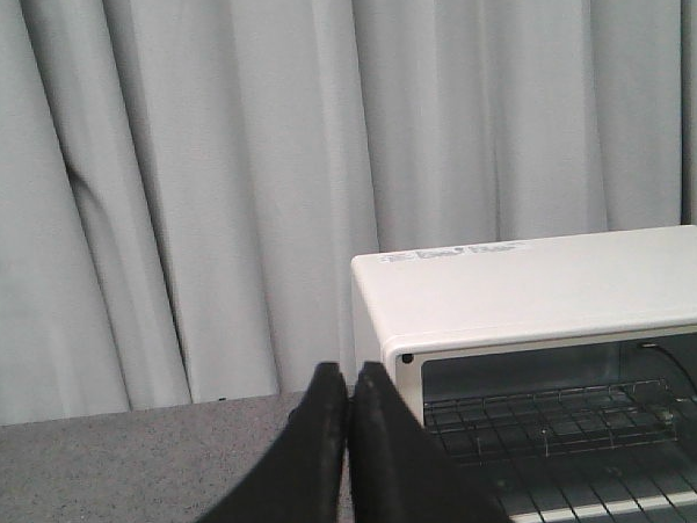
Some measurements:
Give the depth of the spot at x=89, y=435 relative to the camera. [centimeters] 66.0 cm.
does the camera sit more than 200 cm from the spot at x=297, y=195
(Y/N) N.
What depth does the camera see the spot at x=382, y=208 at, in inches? 27.2 in.
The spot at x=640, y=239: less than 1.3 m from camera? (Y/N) Y.
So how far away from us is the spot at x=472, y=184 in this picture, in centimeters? 68.5 cm.
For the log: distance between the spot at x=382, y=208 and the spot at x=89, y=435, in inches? 16.7 in.
